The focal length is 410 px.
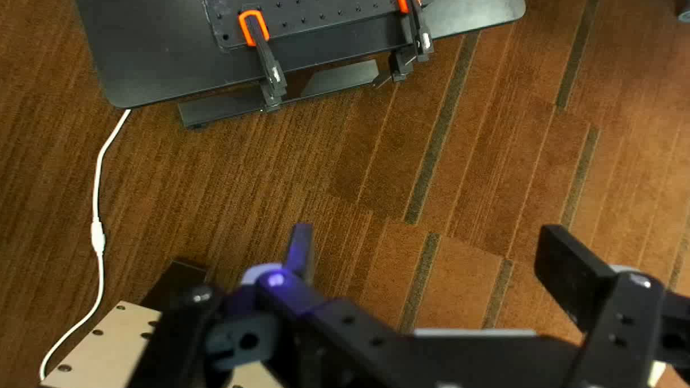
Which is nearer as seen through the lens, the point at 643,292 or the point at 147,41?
the point at 643,292

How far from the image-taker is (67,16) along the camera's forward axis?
1.139 metres

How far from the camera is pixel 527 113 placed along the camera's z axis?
58.97 inches

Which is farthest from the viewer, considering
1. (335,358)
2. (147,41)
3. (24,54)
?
(24,54)

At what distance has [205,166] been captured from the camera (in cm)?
124.3

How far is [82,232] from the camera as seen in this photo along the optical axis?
1.168 m

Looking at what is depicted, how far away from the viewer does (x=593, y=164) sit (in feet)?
5.189

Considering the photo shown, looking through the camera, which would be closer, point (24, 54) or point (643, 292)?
point (643, 292)

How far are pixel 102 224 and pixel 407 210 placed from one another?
0.928 meters

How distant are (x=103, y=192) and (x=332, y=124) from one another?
69.9 cm

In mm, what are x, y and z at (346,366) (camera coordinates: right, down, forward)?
(0, 35, 83)

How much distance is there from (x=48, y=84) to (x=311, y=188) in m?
0.781

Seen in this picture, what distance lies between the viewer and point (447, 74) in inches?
55.65

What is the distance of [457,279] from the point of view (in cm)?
146.6

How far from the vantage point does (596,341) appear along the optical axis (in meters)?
0.085

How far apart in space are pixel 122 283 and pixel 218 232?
300 mm

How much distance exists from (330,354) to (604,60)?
1.855 meters

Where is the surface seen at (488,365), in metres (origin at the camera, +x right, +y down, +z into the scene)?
(0.030, 0.036, 0.087)

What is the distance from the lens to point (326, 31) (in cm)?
62.6

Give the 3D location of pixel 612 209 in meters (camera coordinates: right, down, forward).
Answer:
(1.043, 0.061, 1.618)

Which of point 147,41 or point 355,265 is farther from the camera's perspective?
point 355,265

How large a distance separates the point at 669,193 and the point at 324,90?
148.5 cm

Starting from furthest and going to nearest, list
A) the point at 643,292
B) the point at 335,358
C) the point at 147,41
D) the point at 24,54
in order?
the point at 24,54 → the point at 147,41 → the point at 643,292 → the point at 335,358
